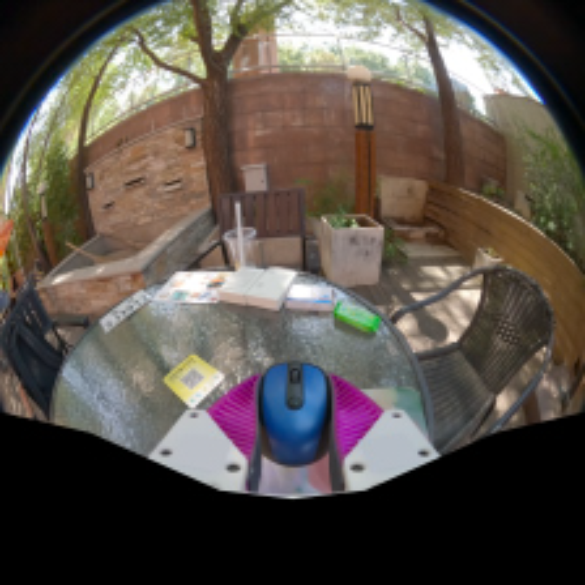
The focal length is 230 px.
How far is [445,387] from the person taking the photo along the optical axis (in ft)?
2.013

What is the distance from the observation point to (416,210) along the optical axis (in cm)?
305.4

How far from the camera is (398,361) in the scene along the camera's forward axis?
1.143 feet

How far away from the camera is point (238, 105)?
2362mm

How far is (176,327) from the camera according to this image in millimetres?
447

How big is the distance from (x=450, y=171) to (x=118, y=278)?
13.297ft

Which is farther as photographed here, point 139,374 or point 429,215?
point 429,215

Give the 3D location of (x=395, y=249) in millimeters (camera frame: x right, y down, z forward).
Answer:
(1156, -477, 2363)

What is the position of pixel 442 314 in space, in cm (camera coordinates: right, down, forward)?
(115.6, 17.7, 148.4)

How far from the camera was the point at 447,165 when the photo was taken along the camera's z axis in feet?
7.421

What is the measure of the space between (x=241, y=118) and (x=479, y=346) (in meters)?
3.558

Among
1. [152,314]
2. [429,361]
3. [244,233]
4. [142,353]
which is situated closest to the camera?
[142,353]

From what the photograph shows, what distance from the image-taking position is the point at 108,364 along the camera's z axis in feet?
1.137

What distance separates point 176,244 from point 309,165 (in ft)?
6.978

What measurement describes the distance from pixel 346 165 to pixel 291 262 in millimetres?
1964

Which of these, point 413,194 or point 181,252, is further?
point 413,194

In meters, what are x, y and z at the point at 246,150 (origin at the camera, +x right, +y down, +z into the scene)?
(-0.658, -2.023, 2.766)

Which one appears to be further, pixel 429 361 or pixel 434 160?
pixel 434 160

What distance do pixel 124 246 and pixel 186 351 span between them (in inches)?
161.75

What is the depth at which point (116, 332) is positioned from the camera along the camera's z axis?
430 millimetres

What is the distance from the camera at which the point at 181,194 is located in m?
2.860

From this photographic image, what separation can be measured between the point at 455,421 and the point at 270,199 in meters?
1.280

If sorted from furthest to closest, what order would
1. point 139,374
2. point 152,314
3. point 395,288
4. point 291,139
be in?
point 291,139 → point 395,288 → point 152,314 → point 139,374
